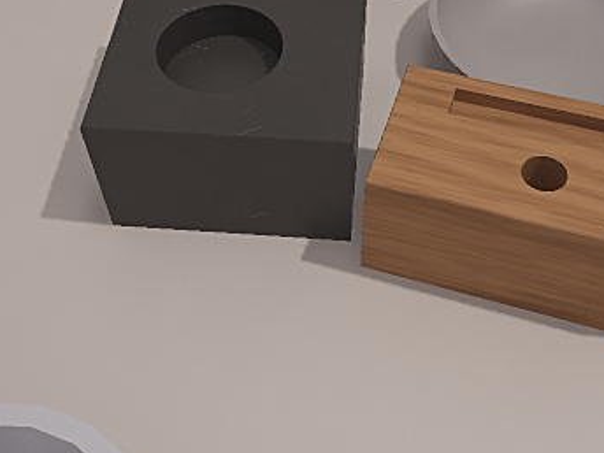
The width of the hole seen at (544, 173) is 1.3 centimeters.
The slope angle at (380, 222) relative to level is 90 deg.
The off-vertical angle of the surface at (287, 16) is 90 deg.
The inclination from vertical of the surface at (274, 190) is 0 deg.
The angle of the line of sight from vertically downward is 35 deg.
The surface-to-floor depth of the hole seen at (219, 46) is 1.4 centimeters.
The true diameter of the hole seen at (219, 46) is 4.1 centimeters.
